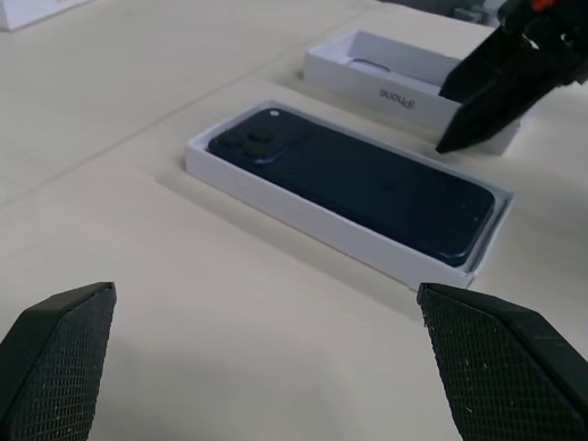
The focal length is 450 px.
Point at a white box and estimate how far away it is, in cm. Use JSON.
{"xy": [313, 215], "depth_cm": 24.0}
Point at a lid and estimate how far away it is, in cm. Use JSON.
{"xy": [377, 81], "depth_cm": 36.5}
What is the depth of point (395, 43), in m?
0.41
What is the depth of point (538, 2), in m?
0.25
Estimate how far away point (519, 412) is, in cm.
6.7
